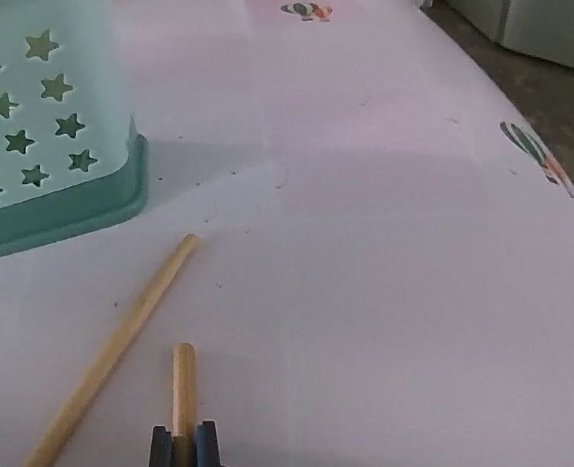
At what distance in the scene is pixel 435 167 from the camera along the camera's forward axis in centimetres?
19.6

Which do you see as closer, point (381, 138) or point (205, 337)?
point (205, 337)

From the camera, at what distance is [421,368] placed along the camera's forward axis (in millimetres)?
131

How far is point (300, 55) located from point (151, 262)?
0.178 meters

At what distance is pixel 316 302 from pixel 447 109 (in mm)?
148

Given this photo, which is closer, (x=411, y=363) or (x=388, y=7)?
(x=411, y=363)

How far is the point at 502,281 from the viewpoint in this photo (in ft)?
0.506

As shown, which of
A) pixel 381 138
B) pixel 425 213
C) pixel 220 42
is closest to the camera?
pixel 425 213

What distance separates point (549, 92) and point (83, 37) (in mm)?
1614

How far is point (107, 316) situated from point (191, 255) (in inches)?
1.45

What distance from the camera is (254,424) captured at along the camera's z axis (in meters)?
0.119

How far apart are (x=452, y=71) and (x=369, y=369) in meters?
0.216

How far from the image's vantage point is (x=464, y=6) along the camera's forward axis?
1.653 metres

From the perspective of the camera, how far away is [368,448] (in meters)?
0.114

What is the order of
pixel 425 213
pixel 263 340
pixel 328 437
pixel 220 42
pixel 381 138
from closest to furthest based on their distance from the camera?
pixel 328 437
pixel 263 340
pixel 425 213
pixel 381 138
pixel 220 42

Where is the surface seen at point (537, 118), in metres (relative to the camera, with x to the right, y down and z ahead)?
(0.756, -0.373, 1.202)

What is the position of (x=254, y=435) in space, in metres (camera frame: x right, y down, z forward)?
(-0.008, 0.055, 0.116)

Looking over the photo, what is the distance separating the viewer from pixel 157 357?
13.2cm

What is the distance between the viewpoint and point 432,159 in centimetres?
20.0

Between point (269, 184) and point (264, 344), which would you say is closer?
point (264, 344)

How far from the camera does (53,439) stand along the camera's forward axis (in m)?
0.110

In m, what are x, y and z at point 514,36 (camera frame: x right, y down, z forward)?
(0.869, -0.761, 1.448)

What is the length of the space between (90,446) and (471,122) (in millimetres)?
227
